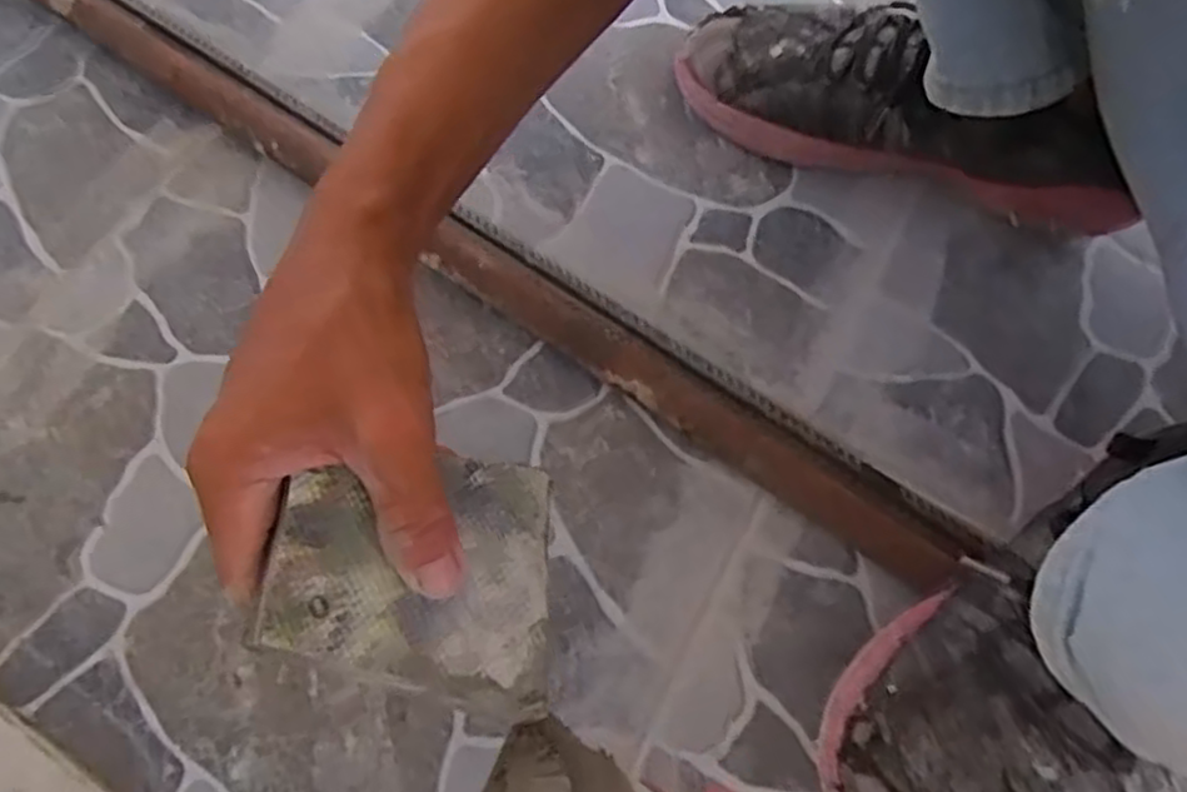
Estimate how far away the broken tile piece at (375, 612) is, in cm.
28.7
